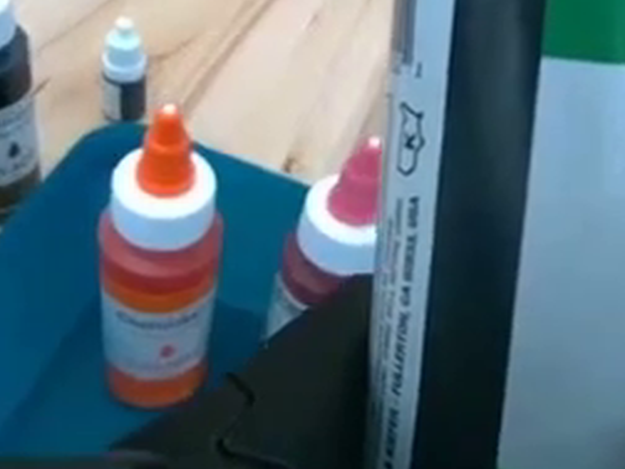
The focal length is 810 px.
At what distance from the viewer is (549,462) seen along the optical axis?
0.070 metres

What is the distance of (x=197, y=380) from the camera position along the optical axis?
28.8 cm

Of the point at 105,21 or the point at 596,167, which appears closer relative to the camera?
the point at 596,167

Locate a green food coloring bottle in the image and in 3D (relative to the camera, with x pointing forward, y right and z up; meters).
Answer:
(571, 189), at (0.065, 0.022, 0.004)

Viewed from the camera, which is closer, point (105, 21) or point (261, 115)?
point (261, 115)

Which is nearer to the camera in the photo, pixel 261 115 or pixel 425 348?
pixel 425 348

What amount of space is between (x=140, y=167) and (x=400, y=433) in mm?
154

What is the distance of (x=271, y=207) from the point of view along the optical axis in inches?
10.99

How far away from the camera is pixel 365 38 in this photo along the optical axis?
0.444 meters

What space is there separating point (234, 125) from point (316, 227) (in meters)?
0.171

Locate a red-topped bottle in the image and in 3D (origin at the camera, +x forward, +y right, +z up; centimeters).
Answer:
[341,234], at (22.2, 0.8, 0.0)

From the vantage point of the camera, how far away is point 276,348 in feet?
0.272

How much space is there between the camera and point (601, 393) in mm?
69

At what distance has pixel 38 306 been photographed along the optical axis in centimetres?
27.6

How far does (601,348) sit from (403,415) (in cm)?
2.0

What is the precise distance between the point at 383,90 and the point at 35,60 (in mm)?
167

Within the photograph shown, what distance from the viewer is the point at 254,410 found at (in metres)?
0.070

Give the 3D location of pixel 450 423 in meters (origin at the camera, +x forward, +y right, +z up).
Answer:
(0.073, 0.013, -0.017)

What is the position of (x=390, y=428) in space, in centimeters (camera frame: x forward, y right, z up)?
(7.8, 0.8, -1.8)
